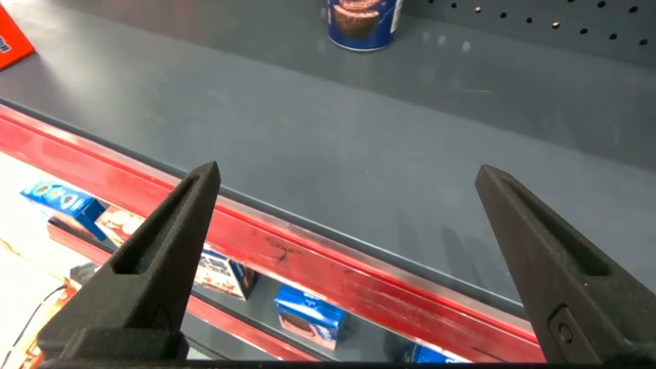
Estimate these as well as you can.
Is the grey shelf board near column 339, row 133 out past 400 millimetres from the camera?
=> No.
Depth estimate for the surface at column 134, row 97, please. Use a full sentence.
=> The distance from the camera to the surface at column 134, row 97 comes out to 268 millimetres.
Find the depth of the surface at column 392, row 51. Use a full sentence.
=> The distance between the lens and the surface at column 392, row 51 is 302 millimetres.
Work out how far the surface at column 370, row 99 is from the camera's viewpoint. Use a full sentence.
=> The scene depth at the surface at column 370, row 99 is 265 millimetres.
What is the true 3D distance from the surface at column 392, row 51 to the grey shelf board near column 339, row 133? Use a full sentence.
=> The real-world distance between the surface at column 392, row 51 and the grey shelf board near column 339, row 133 is approximately 113 millimetres.
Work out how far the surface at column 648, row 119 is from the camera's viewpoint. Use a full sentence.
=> The distance from the camera to the surface at column 648, row 119 comes out to 248 millimetres.
